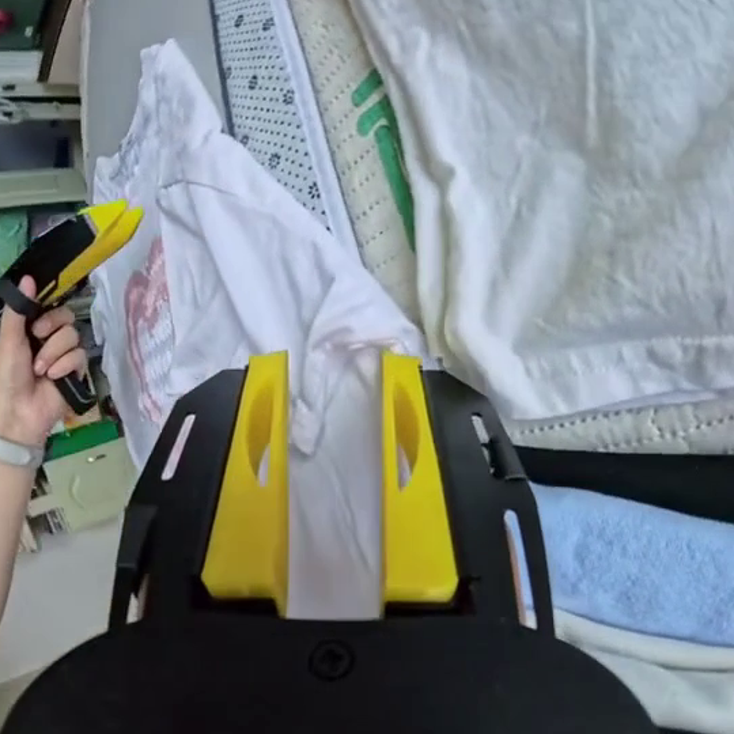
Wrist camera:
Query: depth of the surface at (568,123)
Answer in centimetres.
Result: About 11.2 cm.
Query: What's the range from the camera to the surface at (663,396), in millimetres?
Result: About 120 mm.
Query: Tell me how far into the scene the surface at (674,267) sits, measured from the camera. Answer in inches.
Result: About 3.8 in.
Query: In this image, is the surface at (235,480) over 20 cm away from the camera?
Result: No.
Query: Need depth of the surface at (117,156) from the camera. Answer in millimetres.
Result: About 431 mm.
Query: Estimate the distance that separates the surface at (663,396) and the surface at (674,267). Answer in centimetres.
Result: About 4.9 cm.
